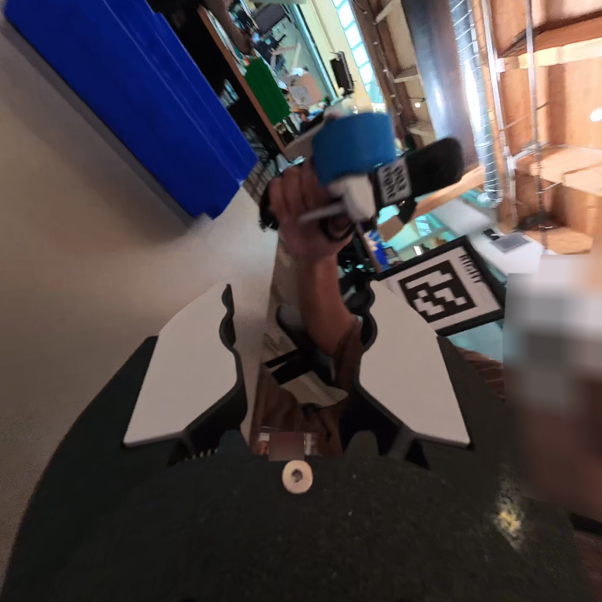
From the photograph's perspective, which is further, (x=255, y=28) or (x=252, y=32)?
(x=255, y=28)

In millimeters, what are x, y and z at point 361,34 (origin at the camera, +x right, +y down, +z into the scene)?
(1201, -5256, 4972)

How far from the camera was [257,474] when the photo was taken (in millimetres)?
49

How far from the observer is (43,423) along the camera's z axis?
0.160m

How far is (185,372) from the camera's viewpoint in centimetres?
7.5

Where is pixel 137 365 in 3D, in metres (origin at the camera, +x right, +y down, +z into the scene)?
(-0.050, 0.020, 0.077)

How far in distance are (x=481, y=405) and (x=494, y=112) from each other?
4.537m

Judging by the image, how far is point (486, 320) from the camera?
64.2cm

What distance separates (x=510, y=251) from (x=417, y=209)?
160.1 cm

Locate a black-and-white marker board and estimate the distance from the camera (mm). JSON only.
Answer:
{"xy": [446, 290], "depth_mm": 701}

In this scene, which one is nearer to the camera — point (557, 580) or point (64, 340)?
point (557, 580)

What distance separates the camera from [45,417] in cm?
16.2

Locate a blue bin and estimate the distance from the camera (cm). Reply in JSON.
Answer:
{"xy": [130, 97], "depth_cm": 30.6}

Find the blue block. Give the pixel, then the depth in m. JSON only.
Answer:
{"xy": [355, 146], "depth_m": 0.144}

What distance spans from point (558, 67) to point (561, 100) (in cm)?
33.5

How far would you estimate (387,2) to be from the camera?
4548 millimetres

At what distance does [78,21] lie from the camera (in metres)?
0.265

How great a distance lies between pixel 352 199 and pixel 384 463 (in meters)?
0.154

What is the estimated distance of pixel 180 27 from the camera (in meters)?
1.506

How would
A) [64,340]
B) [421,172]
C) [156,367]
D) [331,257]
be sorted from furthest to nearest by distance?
[331,257] → [421,172] → [64,340] → [156,367]
